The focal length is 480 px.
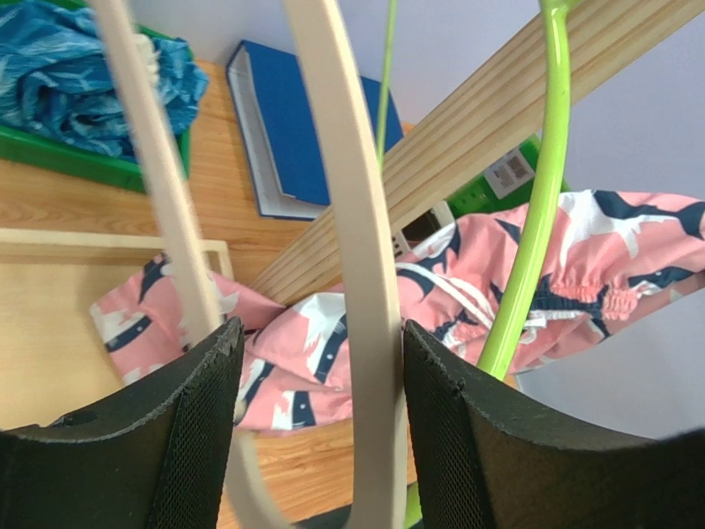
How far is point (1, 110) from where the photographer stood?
0.472 m

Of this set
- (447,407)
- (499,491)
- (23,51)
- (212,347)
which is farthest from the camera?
(23,51)

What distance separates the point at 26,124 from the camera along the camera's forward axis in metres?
0.480

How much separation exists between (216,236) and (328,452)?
0.324m

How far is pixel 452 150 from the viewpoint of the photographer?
28.6cm

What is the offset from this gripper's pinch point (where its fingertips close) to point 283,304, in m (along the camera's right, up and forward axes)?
(-0.054, -0.016, 0.282)

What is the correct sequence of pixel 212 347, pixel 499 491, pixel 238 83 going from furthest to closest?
1. pixel 238 83
2. pixel 212 347
3. pixel 499 491

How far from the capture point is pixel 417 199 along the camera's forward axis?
0.307 meters

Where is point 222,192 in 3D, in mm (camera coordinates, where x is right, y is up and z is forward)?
(-190, 105, 685)

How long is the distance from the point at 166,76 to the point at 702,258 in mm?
555

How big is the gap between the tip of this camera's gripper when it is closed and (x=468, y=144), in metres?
0.171

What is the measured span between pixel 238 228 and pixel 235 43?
1.039 feet

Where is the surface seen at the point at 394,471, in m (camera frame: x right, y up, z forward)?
(0.012, -0.059, 0.137)

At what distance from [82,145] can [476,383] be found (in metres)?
0.536

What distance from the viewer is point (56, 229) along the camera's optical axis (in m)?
0.519

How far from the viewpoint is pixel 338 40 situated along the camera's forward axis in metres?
0.125

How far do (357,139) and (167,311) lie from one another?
1.176 feet

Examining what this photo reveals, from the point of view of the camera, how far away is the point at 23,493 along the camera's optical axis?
0.142 ft

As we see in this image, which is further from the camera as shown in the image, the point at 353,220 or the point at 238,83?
the point at 238,83

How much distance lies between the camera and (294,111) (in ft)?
2.456

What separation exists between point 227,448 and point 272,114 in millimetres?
661

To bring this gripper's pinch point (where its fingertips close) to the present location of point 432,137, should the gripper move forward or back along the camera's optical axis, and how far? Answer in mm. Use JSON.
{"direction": "forward", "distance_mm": 146}

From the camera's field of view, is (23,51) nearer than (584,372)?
Yes

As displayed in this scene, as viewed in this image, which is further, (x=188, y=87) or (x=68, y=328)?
(x=188, y=87)

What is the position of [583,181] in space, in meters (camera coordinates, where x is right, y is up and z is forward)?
(0.430, 0.156, 0.913)

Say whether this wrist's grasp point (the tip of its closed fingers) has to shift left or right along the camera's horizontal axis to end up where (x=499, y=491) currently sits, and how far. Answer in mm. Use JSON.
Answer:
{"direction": "right", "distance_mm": 30}

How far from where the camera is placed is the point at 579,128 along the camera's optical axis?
3.026 ft
